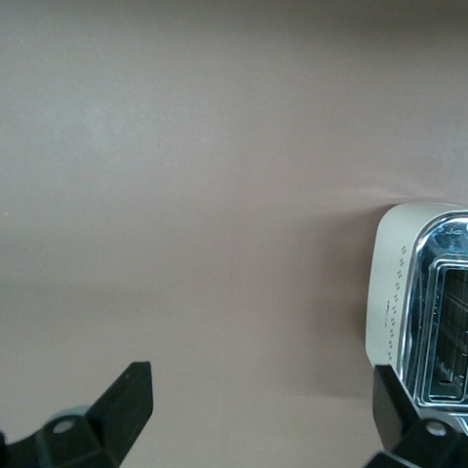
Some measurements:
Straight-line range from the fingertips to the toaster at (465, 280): 0.288 m.
